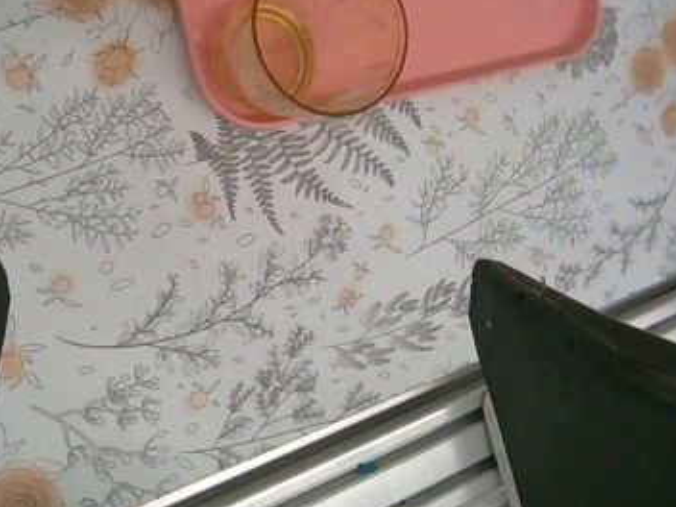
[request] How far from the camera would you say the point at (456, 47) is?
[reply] Approx. 44 cm
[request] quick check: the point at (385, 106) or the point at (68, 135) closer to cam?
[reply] The point at (68, 135)
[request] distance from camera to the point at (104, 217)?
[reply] Approx. 35 cm
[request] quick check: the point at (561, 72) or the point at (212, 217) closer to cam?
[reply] The point at (212, 217)
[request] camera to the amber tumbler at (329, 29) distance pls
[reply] Approx. 38 cm
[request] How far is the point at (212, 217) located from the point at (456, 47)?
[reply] Approx. 18 cm
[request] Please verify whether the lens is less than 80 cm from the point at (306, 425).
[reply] Yes
